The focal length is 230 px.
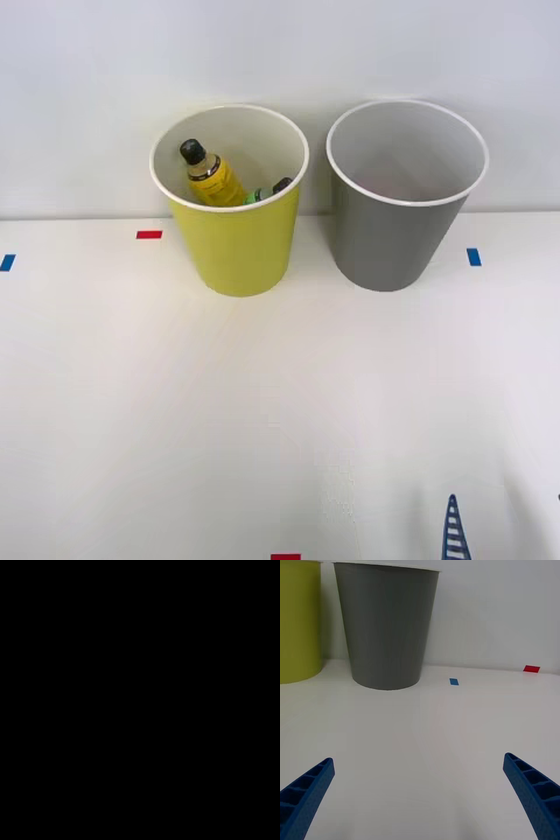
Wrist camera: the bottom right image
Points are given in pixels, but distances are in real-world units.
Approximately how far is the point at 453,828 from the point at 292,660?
16.32 inches

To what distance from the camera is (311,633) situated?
458 millimetres

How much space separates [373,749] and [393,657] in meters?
0.195

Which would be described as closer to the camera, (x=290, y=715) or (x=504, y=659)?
(x=290, y=715)

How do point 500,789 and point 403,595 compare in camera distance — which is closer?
point 500,789

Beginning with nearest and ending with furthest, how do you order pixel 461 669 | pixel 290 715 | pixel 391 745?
pixel 391 745, pixel 290 715, pixel 461 669

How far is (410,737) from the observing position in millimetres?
345

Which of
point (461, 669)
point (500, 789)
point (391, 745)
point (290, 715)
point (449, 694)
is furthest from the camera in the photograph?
point (461, 669)

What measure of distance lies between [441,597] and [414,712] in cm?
31.2

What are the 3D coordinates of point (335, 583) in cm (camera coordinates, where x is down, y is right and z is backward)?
(-27.2, -19.8, -52.4)

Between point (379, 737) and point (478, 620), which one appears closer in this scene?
point (379, 737)

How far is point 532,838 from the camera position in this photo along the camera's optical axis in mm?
222

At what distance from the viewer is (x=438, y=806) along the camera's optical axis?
0.801 ft

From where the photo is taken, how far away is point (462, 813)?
0.786 ft

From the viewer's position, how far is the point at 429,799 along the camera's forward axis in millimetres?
250

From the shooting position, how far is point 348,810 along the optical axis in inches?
9.11

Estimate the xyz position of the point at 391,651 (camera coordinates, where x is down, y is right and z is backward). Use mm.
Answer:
(-91, -53, -430)

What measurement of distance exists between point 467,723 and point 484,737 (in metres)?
0.041

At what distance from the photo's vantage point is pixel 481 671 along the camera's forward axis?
2.038 ft

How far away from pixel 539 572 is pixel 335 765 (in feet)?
1.944

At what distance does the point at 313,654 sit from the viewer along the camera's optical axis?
0.481m

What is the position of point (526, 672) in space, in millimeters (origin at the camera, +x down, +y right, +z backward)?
(-77, 303, -643)

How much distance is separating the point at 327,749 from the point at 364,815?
11.6 centimetres
